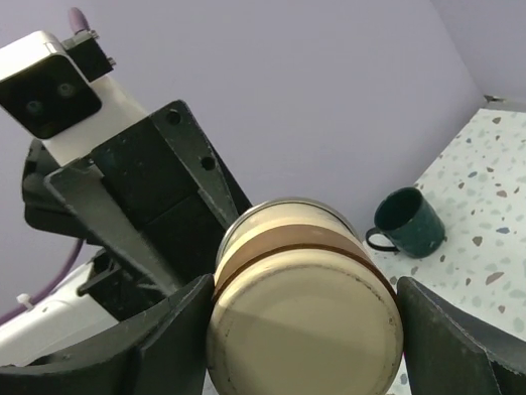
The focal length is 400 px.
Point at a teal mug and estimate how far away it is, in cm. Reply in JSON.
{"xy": [411, 223], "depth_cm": 59.0}
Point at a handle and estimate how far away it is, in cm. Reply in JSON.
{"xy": [371, 232], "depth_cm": 65.8}
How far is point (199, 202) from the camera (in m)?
0.216
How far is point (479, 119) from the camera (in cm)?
75.4
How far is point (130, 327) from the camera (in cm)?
9.3
